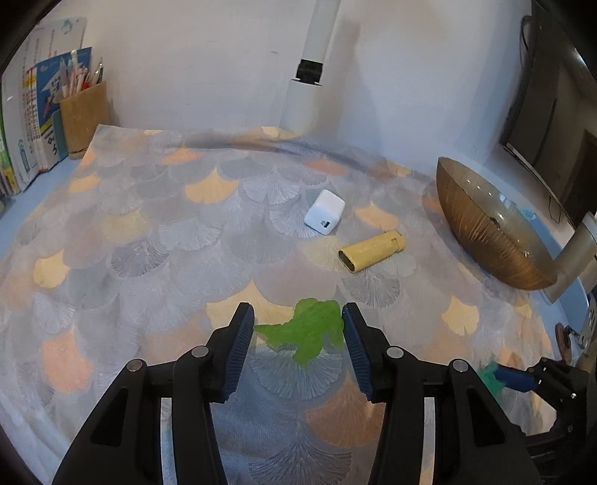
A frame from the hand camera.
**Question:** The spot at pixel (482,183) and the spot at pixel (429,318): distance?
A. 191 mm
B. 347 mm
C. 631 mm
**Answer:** B. 347 mm

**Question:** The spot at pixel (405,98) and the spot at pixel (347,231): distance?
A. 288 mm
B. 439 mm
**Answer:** A. 288 mm

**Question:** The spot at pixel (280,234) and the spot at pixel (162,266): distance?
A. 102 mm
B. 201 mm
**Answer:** A. 102 mm

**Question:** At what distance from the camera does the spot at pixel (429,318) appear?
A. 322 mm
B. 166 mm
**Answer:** B. 166 mm

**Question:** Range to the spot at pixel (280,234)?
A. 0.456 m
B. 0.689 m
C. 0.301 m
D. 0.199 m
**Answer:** D. 0.199 m

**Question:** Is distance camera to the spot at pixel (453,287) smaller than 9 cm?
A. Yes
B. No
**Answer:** B. No

